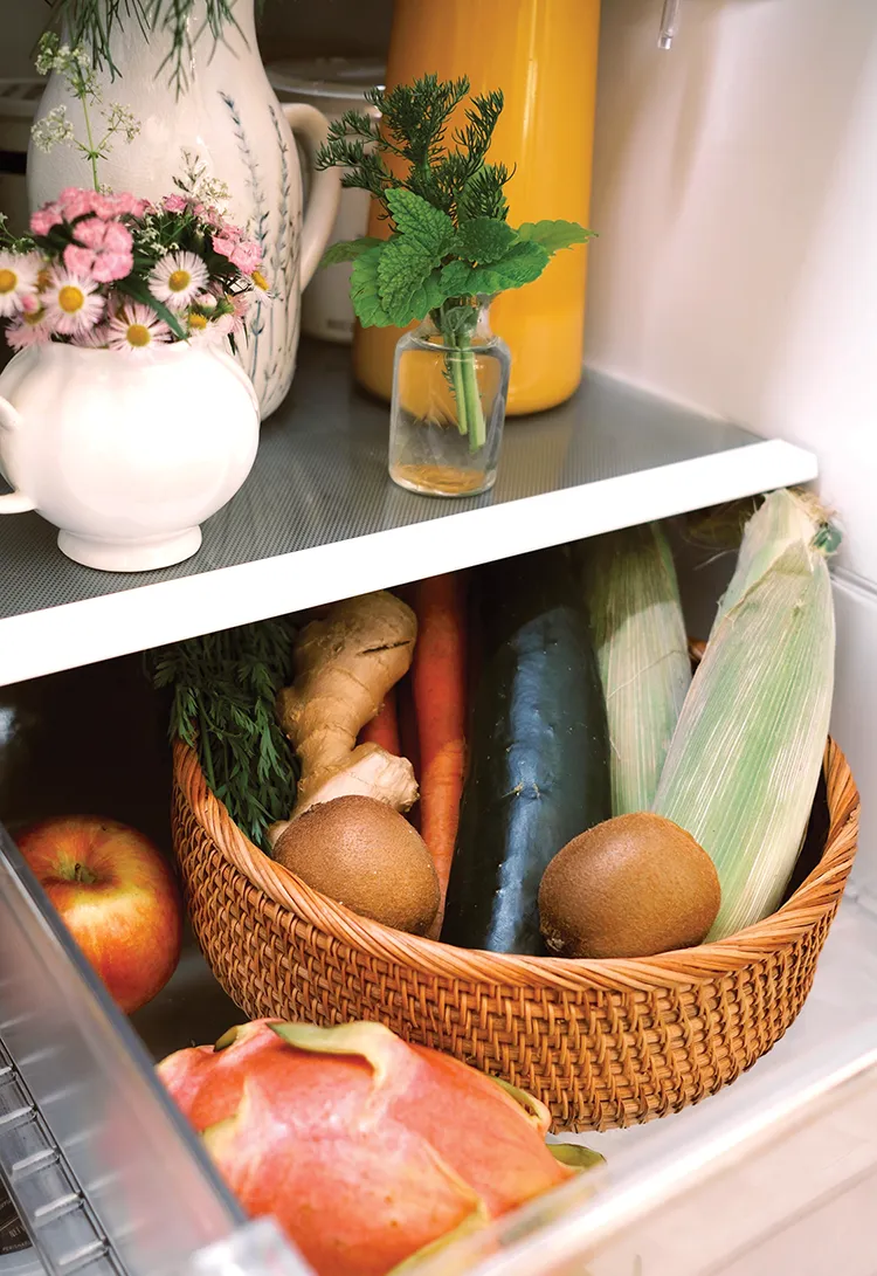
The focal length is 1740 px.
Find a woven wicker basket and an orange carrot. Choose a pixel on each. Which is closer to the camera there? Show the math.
Woven wicker basket: at (511, 998), depth ~ 56.9 cm
Orange carrot: at (440, 715), depth ~ 72.0 cm
Comparison: 56.9 < 72.0
Closer: woven wicker basket
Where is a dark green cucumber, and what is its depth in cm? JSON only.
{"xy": [526, 753], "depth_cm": 65.7}
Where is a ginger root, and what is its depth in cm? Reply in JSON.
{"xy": [349, 701], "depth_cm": 68.7}
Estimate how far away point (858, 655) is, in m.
0.73
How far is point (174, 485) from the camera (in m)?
0.56
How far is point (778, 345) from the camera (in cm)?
73.3
